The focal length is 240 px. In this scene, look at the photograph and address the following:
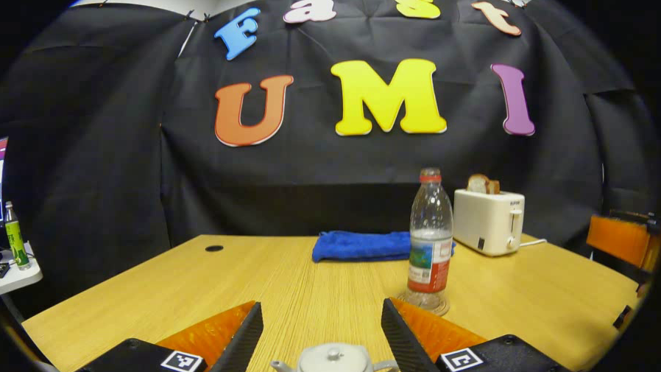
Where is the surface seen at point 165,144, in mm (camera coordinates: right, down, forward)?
(-655, -210, 769)

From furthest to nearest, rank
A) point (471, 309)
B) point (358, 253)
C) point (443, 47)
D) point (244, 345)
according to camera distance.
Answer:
point (443, 47) → point (358, 253) → point (471, 309) → point (244, 345)

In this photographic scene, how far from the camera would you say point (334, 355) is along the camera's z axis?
0.411ft

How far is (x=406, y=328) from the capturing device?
0.302 feet

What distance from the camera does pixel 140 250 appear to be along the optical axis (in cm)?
63.2

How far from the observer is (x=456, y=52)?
61.5 cm

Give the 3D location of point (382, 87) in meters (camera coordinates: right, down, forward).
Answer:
(0.162, -0.356, 0.671)

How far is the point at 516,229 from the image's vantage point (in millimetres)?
411

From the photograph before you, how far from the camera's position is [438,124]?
0.64m

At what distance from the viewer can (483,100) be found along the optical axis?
59.2 centimetres

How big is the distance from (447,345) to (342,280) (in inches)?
13.93

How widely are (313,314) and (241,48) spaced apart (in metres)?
1.08

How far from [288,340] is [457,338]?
228 millimetres

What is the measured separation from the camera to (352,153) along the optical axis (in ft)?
2.24

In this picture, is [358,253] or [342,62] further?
[342,62]

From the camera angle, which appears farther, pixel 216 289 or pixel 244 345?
pixel 216 289

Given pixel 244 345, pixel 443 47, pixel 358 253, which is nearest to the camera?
pixel 244 345

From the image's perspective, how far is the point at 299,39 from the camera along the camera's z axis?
754 mm

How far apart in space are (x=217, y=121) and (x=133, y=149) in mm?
355

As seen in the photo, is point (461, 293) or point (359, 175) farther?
point (359, 175)

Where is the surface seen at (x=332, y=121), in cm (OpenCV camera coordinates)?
(0.6, -22.8, 70.3)

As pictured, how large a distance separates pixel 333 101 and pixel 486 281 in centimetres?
68.3

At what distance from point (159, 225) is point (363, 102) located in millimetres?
892
